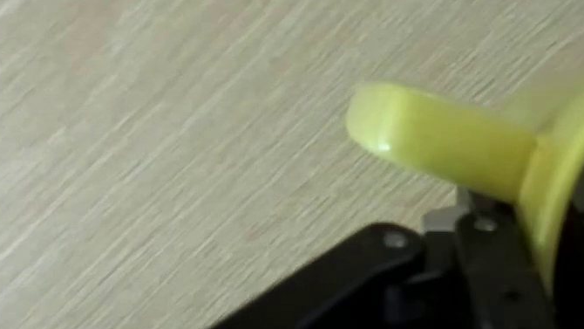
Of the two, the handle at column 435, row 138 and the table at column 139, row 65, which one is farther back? The table.
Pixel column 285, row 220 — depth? About 0.271 metres.
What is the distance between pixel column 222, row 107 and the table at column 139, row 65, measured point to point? About 0.035 metres.
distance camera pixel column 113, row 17 About 0.254 metres.
